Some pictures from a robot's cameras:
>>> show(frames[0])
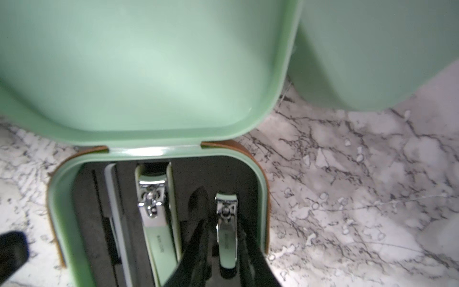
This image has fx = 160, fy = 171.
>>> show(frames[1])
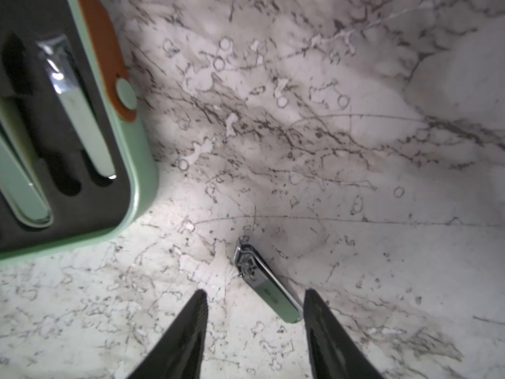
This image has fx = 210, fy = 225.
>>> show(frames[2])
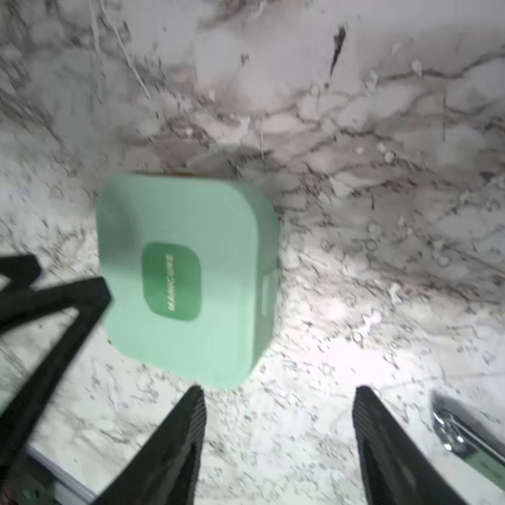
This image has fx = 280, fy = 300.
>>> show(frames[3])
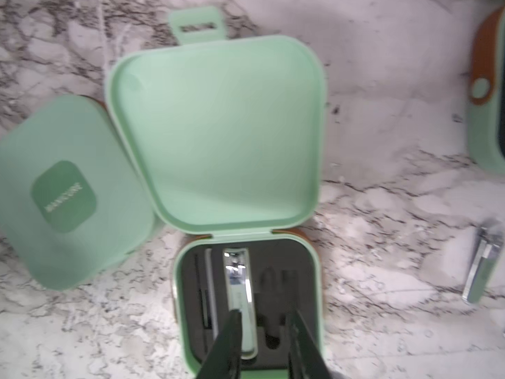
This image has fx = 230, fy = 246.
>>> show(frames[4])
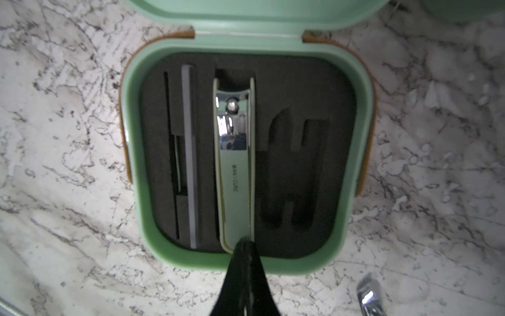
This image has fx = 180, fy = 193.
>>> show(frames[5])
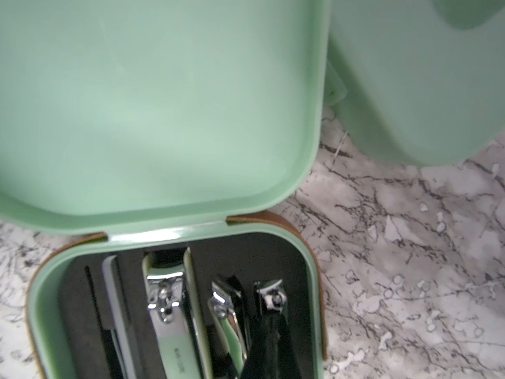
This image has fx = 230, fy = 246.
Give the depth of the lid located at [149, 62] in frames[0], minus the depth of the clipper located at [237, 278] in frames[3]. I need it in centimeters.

-11.7 cm

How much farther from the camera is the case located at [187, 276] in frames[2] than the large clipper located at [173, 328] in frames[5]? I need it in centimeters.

5.1 cm

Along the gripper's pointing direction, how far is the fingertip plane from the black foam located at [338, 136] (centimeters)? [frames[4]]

1.7 cm

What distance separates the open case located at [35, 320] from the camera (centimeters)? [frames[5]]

8.2 cm

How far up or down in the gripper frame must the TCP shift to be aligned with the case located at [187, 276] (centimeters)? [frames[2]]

up 1.1 cm

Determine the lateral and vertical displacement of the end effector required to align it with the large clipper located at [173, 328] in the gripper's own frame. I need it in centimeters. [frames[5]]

left 4.1 cm, up 0.3 cm

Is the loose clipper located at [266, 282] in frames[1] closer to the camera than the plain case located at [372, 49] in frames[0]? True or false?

false

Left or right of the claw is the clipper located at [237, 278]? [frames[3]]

left

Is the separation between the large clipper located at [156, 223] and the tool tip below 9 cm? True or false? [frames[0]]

true

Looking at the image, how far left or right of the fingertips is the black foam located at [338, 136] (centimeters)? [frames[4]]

right 4.3 cm

